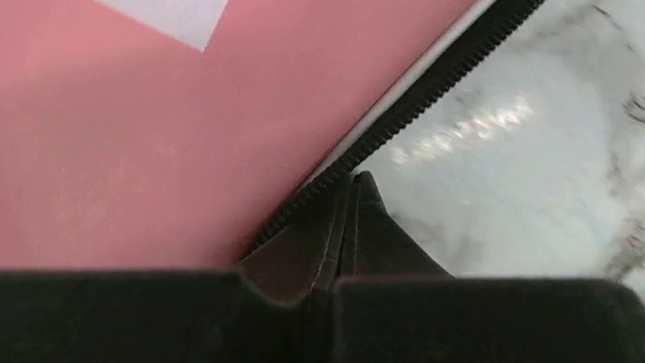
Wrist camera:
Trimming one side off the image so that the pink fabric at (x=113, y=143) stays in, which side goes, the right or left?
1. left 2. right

2

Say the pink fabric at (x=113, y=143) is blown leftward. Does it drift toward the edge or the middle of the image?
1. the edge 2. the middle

1

